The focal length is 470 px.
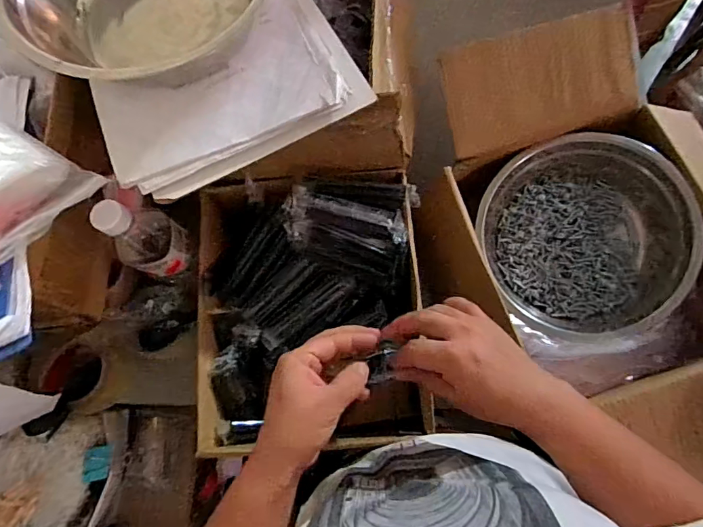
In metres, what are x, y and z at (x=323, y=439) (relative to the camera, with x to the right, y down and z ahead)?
(-0.021, 0.138, 0.371)

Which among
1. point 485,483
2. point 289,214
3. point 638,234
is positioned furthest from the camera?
point 638,234

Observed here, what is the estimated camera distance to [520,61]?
0.539 m

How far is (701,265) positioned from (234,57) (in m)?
0.554

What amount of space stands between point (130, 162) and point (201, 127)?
0.072 m

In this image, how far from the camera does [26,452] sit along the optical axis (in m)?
0.601

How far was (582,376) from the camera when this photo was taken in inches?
21.80

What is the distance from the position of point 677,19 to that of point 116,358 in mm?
2232

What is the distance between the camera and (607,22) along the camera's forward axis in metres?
0.528

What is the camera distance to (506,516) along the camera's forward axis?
11.57 inches

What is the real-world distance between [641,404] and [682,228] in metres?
0.215

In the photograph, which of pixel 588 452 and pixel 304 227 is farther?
pixel 304 227

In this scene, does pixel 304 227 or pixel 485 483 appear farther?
pixel 304 227

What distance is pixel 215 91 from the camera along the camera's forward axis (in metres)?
0.465

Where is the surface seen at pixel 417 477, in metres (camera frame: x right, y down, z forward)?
(0.054, 0.173, 0.378)

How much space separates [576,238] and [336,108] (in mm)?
364

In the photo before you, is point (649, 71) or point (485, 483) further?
point (649, 71)

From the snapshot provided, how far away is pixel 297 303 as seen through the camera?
0.569m

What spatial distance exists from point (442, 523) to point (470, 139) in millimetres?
423

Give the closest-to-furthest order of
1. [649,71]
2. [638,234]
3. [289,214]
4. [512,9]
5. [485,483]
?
[485,483], [289,214], [638,234], [512,9], [649,71]

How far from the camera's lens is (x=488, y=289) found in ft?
1.707

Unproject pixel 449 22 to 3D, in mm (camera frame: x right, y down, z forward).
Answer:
(189, -461, 887)

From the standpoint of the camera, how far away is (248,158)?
0.439 metres
